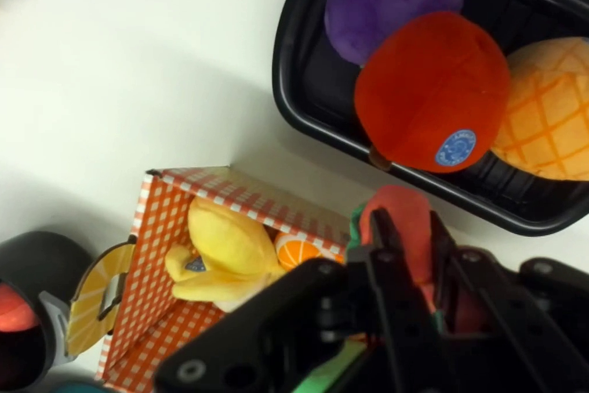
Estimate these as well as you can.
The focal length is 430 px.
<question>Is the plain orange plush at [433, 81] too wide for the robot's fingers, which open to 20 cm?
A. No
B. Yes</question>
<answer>A</answer>
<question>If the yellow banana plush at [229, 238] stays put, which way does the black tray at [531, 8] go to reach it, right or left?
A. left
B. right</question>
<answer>A</answer>
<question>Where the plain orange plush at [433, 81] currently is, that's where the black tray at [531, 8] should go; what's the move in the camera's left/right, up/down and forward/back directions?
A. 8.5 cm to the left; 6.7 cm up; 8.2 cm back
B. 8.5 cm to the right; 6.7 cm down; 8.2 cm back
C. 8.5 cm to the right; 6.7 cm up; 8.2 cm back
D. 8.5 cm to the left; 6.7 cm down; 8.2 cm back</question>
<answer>D</answer>
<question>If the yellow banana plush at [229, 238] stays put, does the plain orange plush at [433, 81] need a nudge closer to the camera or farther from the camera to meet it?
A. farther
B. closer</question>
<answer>A</answer>
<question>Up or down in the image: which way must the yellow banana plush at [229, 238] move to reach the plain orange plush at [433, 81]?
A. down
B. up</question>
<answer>B</answer>
